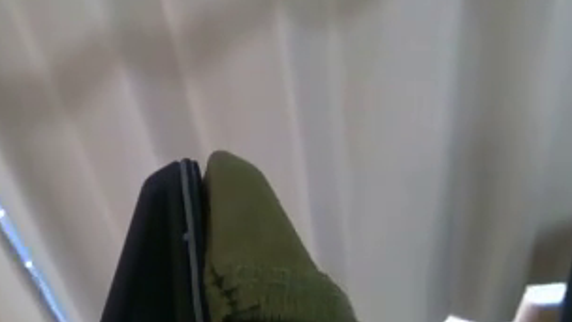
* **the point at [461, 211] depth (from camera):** 104.9 centimeters.
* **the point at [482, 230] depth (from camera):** 110.3 centimeters.
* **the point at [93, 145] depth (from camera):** 71.0 centimeters.
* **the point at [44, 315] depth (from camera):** 78.2 centimeters.
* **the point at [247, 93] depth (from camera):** 75.6 centimeters.
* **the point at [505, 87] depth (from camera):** 92.5 centimeters.
